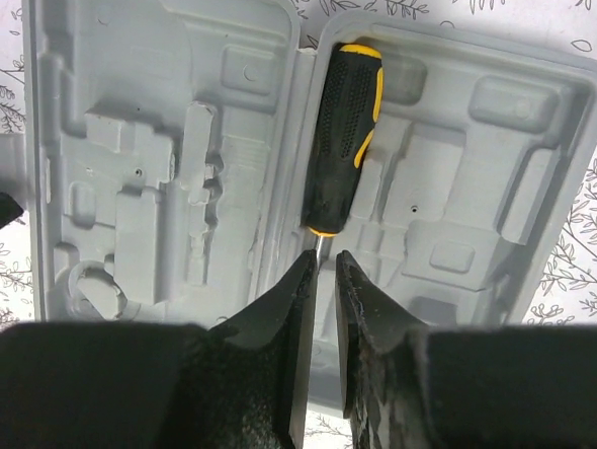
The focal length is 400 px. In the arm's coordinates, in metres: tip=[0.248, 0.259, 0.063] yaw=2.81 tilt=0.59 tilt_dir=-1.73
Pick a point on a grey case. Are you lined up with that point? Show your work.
Grey case: at (174, 88)
Going straight down, the gripper lands at: (334, 228)
Offset right in the image ≈ -0.082 m
Offset up in the image ≈ 0.062 m
Image right, in the arm's axes = (cos(yaw), sin(yaw)) = (cos(2.81), sin(2.81)) = (-0.946, 0.326)
Image up, in the arm's axes = (-sin(yaw), cos(yaw)) = (-0.326, -0.946)
Move = offset right × image right + offset up × image up = -0.082 × (-0.946, 0.326) + 0.062 × (-0.326, -0.946) = (0.057, -0.085) m
Target = tip + move = (0.248, 0.259) + (0.057, -0.085) = (0.305, 0.174) m
Length of the move = √(0.057² + (-0.085)²) = 0.102 m
Lined up (within 0.02 m)? 0.102 ≥ 0.02, so no
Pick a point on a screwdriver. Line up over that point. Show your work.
Screwdriver: at (351, 96)
Going straight down, the gripper lands at: (334, 228)
Offset right in the image ≈ 0.007 m
Offset up in the image ≈ 0.059 m
Image right, in the arm's axes = (cos(yaw), sin(yaw)) = (cos(2.81), sin(2.81)) = (-0.946, 0.326)
Image up, in the arm's axes = (-sin(yaw), cos(yaw)) = (-0.326, -0.946)
Move = offset right × image right + offset up × image up = 0.007 × (-0.946, 0.326) + 0.059 × (-0.326, -0.946) = (-0.026, -0.054) m
Target = tip + move = (0.248, 0.259) + (-0.026, -0.054) = (0.222, 0.205) m
Length of the move = √((-0.026)² + (-0.054)²) = 0.060 m
Lined up to begin with (within 0.02 m)? 0.060 ≥ 0.02, so no
